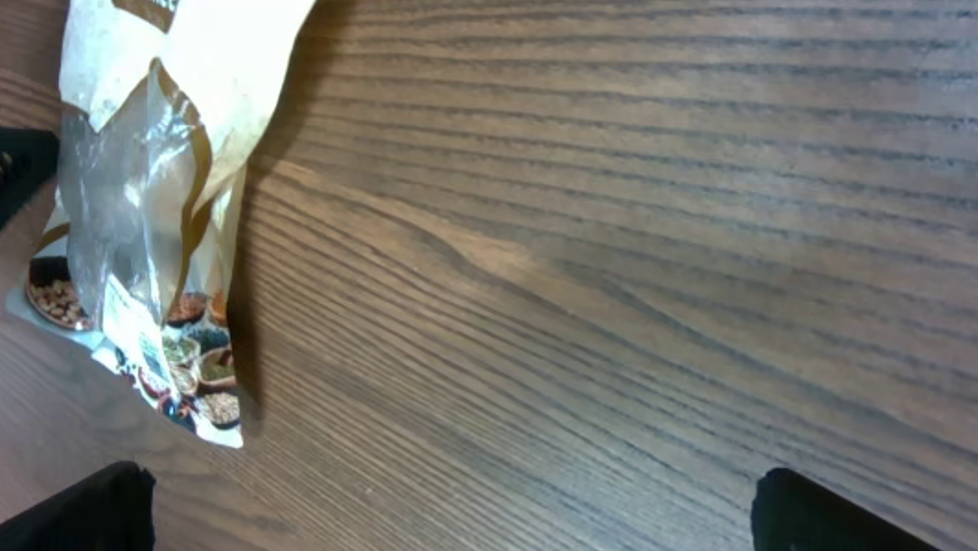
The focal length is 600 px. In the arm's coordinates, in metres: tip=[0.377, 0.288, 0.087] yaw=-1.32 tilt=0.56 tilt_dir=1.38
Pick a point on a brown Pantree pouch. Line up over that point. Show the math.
Brown Pantree pouch: pixel (185, 13)
Going straight down, the gripper lands at: (628, 342)
Gap right in the image ~ -0.138 m
Gap up in the image ~ 0.098 m
Image right, in the arm's axes = (cos(yaw), sin(yaw)) = (cos(-1.32), sin(-1.32)) = (0.248, -0.969)
Image up, in the arm's axes = (-sin(yaw), cos(yaw)) = (0.969, 0.248)
Move = gap right * image right + gap up * image up = -0.138 * (0.248, -0.969) + 0.098 * (0.969, 0.248) = (0.061, 0.158) m
New position = tip + move = (0.377, 0.288) + (0.061, 0.158) = (0.438, 0.446) m
Distance to move = sqrt(0.061**2 + 0.158**2) = 0.169 m
Lined up to begin with (within 0.02 m)? 0.169 >= 0.02, so no
